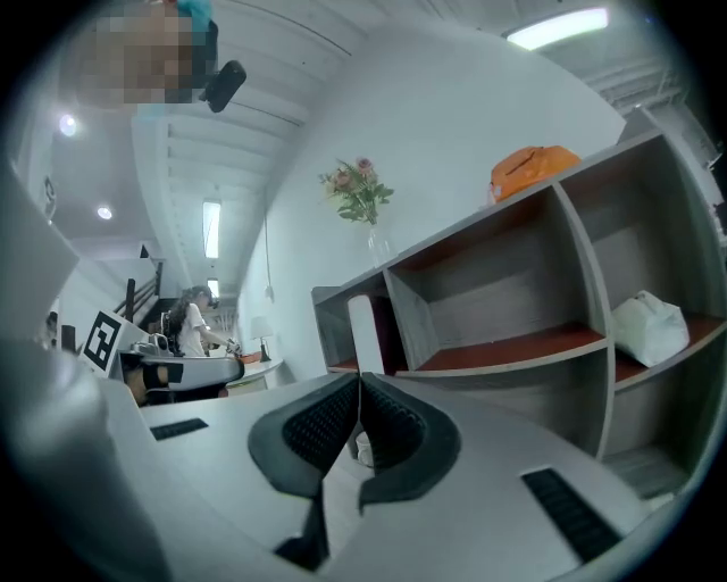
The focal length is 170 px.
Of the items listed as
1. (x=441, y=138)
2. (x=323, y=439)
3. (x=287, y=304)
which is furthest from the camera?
(x=287, y=304)

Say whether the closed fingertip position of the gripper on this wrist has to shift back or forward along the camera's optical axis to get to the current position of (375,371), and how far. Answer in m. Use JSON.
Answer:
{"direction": "forward", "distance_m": 0.155}

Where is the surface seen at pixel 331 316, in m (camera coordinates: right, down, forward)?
(-0.107, 0.094, 0.580)

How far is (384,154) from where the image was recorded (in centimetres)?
49.5

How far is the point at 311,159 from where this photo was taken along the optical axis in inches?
34.68

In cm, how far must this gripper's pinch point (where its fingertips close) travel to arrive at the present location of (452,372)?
22.3

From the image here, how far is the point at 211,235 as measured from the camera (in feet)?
5.586

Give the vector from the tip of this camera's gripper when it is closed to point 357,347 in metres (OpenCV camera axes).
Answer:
(-0.001, 0.043, 0.171)

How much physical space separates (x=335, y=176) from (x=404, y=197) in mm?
205

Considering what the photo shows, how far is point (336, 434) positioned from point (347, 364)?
17.80 inches

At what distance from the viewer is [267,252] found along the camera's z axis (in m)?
1.521

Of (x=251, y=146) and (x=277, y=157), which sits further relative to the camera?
(x=277, y=157)

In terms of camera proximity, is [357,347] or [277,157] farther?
[277,157]

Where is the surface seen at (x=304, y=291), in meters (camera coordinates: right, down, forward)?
(-0.315, 0.012, 0.919)

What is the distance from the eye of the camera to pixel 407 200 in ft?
1.468

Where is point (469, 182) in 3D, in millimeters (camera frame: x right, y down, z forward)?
(249, -248, 322)

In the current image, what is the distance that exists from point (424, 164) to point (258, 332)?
150.4 centimetres

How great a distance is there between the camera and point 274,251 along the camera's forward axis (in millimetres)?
1344

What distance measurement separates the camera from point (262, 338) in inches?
52.39

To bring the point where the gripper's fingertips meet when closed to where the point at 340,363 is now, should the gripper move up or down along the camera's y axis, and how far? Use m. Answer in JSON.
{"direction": "down", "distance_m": 0.190}

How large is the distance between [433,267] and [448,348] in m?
0.195

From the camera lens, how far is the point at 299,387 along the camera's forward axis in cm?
8.2

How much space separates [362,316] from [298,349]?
3.005 feet

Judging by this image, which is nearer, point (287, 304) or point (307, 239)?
point (307, 239)

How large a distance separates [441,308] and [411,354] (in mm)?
143

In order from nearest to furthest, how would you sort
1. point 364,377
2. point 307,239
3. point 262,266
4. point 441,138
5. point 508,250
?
point 364,377, point 508,250, point 441,138, point 307,239, point 262,266

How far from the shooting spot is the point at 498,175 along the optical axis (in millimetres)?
211
